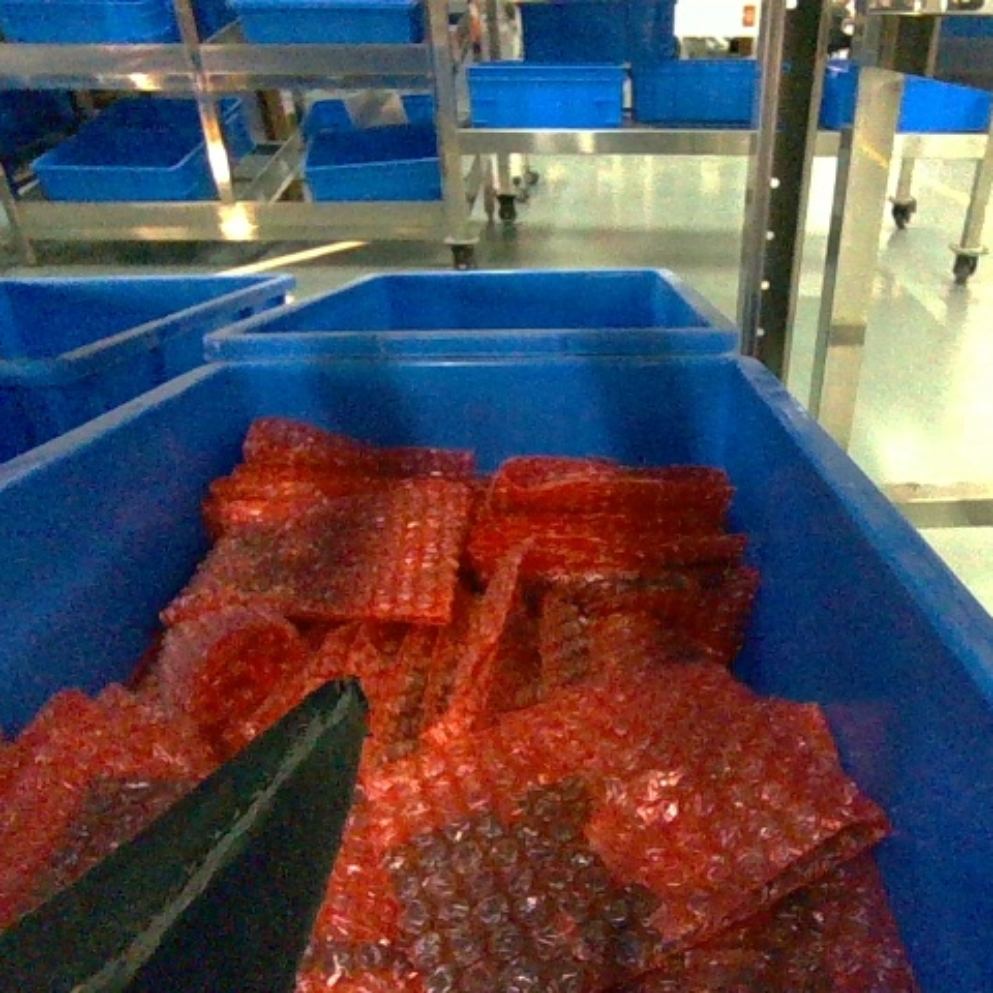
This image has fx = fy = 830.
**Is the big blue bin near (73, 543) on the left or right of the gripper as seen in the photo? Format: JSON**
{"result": "left"}

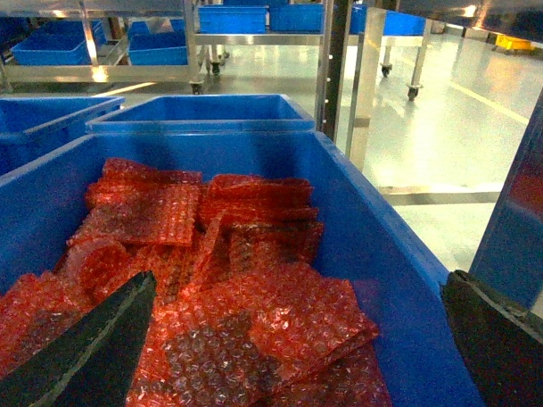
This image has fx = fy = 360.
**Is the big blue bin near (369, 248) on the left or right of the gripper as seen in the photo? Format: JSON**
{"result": "right"}

